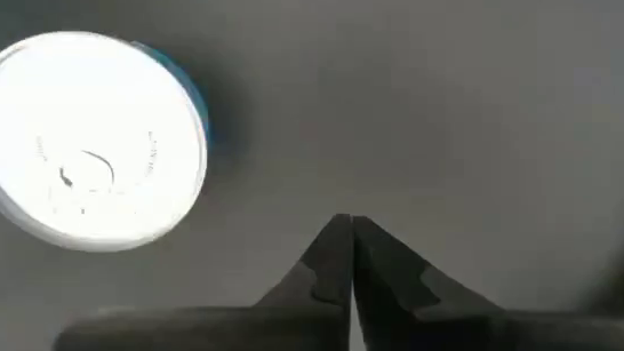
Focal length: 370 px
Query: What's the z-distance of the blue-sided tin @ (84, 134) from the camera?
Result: 14.0 centimetres.
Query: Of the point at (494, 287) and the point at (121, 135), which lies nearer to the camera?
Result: The point at (121, 135).
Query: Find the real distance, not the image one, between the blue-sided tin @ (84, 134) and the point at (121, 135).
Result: 1.4 centimetres.
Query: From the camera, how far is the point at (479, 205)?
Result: 16.9 centimetres.
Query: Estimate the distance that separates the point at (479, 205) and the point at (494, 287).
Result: 4.6 centimetres.
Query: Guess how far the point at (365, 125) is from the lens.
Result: 16.4 centimetres.
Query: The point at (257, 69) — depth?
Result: 16.2 centimetres.
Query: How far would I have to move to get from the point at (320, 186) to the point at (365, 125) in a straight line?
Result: 3.6 centimetres.
